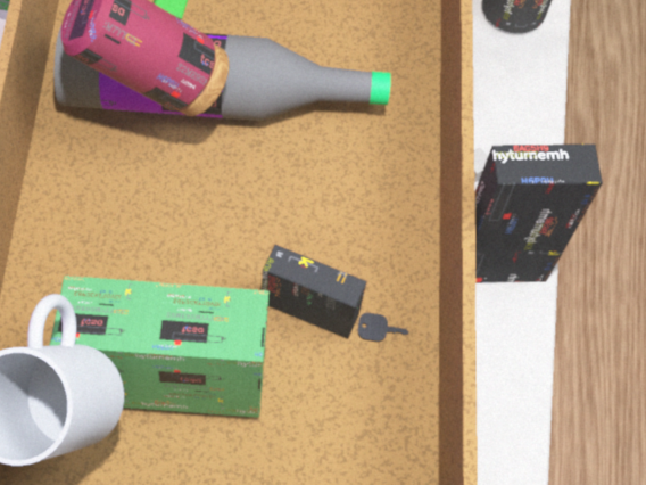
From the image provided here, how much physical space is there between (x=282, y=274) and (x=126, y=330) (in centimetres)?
13.7

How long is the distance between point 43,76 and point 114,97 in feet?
0.334

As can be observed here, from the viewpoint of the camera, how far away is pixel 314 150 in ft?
3.447

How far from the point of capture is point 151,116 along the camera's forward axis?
3.465ft

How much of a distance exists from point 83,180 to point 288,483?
13.16 inches

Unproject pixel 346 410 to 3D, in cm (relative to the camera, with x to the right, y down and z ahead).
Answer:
(1.9, 14.0, 93.8)

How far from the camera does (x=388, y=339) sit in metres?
0.969

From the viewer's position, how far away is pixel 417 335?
3.192 feet

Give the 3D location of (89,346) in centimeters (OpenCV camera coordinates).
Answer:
(-17.5, 7.8, 83.8)

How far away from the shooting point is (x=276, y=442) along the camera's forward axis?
922 millimetres

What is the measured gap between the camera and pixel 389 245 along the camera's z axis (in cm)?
101.1

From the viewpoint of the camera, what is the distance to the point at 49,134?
1.040 metres

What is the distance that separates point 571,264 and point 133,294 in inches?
50.25

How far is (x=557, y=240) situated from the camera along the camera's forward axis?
934 mm

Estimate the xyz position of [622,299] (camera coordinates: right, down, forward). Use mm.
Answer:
(523, 100, 1982)

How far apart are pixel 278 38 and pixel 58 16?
21.7 cm

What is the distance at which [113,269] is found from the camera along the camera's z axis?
98.2 cm
